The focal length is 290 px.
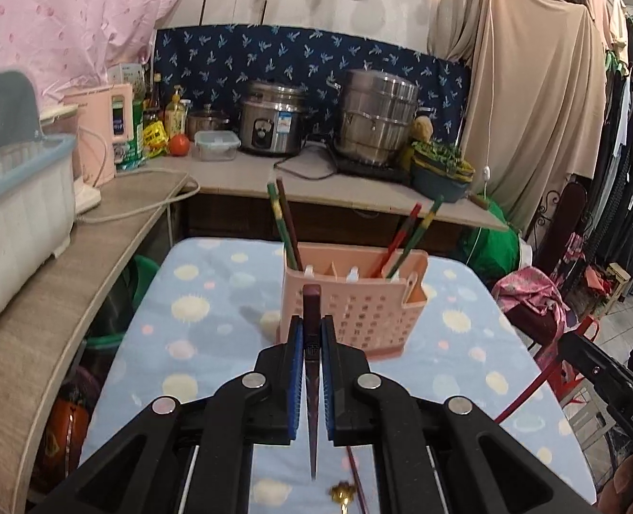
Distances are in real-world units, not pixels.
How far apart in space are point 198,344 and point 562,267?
162.6 cm

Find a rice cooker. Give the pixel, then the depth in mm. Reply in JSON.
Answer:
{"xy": [273, 118], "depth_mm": 905}

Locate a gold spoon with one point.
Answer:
(343, 510)

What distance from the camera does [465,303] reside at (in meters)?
0.53

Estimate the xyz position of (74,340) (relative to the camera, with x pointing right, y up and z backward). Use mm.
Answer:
(-286, -103, -250)

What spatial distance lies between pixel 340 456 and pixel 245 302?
0.898 ft

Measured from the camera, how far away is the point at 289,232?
0.33 meters

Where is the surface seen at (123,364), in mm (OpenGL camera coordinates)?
(-253, -145, -309)

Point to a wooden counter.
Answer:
(48, 281)

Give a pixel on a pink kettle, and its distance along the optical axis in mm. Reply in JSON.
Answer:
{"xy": [103, 127], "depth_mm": 518}

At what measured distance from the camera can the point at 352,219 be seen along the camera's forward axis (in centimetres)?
93.2

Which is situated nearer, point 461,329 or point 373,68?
point 461,329

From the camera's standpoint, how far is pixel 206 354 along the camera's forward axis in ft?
1.18

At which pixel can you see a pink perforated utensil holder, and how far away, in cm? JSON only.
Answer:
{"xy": [359, 307], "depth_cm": 33.1}

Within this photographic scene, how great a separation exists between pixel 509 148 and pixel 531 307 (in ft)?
2.50

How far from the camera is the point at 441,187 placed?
0.90 metres

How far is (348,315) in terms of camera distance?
0.34 meters

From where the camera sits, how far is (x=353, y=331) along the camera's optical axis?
35.6 centimetres

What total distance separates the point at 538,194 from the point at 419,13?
1.09m

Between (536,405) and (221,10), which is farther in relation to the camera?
(221,10)

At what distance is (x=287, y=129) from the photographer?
95.0cm

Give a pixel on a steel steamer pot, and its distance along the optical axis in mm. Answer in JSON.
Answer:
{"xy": [378, 113], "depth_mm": 858}

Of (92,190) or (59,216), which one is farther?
(92,190)
